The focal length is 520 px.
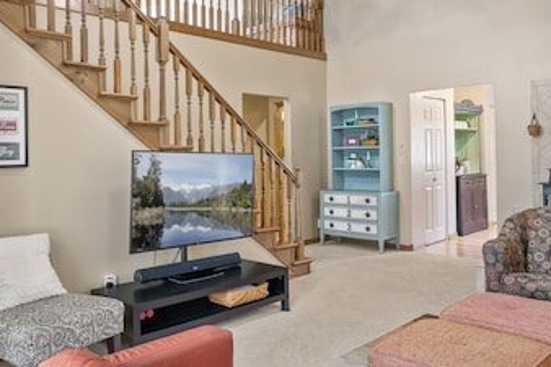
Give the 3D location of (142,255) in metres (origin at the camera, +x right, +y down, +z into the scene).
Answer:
(-1.04, 0.55, 3.93)

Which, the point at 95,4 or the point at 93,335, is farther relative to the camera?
the point at 95,4

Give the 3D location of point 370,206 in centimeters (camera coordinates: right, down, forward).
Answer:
(118, 28, 687)

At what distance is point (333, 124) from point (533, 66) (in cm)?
251

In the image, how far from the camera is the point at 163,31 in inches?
159

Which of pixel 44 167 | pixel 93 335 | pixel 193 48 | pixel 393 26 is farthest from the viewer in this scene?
pixel 393 26

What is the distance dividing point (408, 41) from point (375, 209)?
2.22 meters

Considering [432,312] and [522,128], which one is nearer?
[432,312]

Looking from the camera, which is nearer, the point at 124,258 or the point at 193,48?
the point at 124,258

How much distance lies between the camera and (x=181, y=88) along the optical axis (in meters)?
5.28

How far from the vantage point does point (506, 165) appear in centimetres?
628

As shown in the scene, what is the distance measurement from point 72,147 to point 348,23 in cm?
505

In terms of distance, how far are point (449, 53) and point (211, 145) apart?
3.65 m

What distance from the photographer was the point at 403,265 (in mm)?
6144

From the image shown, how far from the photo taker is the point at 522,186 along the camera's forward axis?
6.17 meters

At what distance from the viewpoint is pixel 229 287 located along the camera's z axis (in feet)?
12.3

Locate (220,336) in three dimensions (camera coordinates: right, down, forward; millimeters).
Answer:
(-198, 532, 1814)

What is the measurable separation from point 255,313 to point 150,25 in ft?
8.14

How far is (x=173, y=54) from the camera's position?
416cm

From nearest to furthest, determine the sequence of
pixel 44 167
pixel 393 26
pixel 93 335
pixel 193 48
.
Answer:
pixel 93 335, pixel 44 167, pixel 193 48, pixel 393 26

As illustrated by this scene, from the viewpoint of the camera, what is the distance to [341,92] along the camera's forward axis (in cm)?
750

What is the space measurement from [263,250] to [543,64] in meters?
3.75

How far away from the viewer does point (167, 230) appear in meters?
3.74
